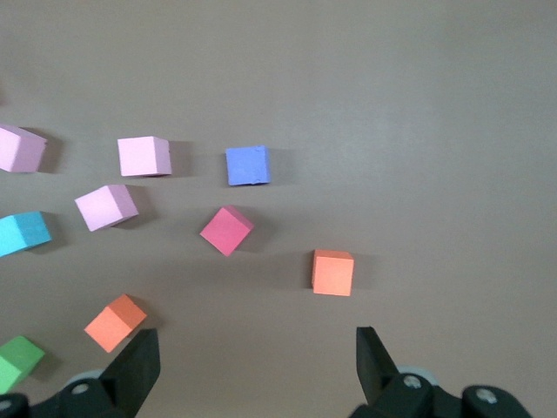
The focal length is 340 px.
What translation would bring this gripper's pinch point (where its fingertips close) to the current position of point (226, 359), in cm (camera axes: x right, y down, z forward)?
(-9.0, 22.0, 46.7)

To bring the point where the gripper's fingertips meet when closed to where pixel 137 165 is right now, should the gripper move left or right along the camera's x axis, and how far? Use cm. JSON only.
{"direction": "left", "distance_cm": 21.8}

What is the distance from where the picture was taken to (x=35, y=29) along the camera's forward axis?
58.3 centimetres

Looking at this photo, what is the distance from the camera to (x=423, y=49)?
1.841ft

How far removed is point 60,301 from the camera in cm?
63.3

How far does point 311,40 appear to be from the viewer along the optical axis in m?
0.567

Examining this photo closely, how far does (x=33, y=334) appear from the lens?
2.106 feet

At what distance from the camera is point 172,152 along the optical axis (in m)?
0.596

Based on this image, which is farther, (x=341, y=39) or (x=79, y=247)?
(x=79, y=247)

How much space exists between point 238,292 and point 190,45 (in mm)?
442

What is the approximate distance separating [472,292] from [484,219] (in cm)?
13.3

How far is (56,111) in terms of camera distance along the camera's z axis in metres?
0.597

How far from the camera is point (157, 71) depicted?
583 millimetres

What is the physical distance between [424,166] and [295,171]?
0.223 metres

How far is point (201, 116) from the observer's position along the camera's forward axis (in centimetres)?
58.7

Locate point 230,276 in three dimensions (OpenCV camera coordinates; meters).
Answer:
(-0.091, 0.120, 0.614)

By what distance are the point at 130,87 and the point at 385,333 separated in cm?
63.3

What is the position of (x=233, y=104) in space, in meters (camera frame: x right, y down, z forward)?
(-0.081, -0.183, 0.583)

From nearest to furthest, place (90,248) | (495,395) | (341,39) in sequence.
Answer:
1. (495,395)
2. (341,39)
3. (90,248)

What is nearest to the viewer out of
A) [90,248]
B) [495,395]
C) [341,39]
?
[495,395]

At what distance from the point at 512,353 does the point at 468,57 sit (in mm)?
529

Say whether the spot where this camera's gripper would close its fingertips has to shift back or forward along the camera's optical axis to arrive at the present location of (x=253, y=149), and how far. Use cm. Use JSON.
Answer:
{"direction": "forward", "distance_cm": 36.8}

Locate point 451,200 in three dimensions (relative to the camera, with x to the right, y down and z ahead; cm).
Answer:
(29.8, -1.7, 58.4)

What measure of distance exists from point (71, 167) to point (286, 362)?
1.748ft

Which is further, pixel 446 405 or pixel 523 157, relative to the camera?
pixel 523 157

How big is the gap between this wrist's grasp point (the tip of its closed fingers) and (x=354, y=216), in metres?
0.455

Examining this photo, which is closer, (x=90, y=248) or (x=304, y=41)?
(x=304, y=41)
